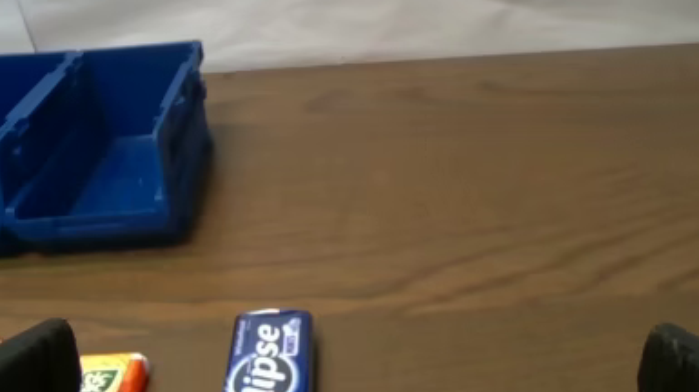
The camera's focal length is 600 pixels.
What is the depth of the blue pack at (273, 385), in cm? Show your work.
Physical size ≈ 3.9 cm
Endpoints: (225, 384), (312, 386)
Size in the image = sqrt((312 - 225)^2 + (386 - 384)^2) = 87 px
Distance from the camera = focal length * physical size / size in the image = 600 * 3.9 / 87 = 26.9 cm
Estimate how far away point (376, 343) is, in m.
0.31
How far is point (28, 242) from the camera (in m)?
0.37
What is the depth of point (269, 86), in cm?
59.1
